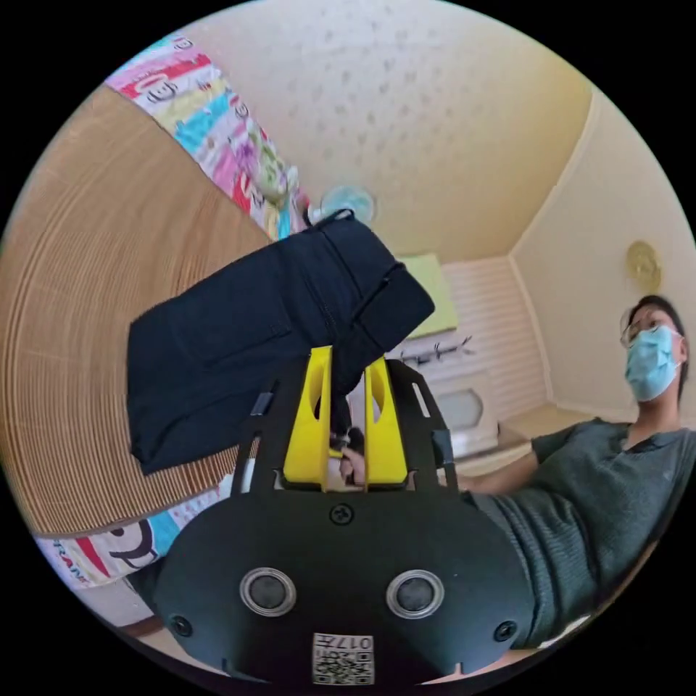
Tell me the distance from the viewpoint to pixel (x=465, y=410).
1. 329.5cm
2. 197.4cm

2.

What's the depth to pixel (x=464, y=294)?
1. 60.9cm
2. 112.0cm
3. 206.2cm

3.

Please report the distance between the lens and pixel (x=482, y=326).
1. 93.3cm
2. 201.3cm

2.

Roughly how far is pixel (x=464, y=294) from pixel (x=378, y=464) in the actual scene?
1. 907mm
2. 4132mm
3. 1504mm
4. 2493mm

4.

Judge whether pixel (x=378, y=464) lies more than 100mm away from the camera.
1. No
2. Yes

1.

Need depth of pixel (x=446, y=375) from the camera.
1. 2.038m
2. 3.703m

1.

